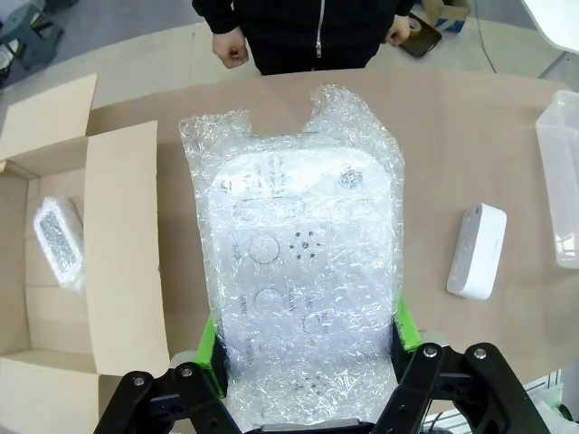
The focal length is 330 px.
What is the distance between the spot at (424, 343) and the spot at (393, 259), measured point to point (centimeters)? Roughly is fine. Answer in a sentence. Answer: The spot at (393, 259) lies at a distance from the spot at (424, 343) of about 3 centimeters.
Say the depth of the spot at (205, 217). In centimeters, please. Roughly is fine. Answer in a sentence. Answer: The range from the camera to the spot at (205, 217) is 11 centimeters.
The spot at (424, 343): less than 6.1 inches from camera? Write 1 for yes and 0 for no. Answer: 1
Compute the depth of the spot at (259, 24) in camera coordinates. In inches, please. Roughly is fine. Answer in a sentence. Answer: From where the picture was taken, the spot at (259, 24) is about 22 inches away.
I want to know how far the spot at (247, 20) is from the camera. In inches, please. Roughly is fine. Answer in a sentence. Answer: The spot at (247, 20) has a depth from the camera of 22 inches.
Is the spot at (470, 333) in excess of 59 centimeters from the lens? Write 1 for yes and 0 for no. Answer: 0
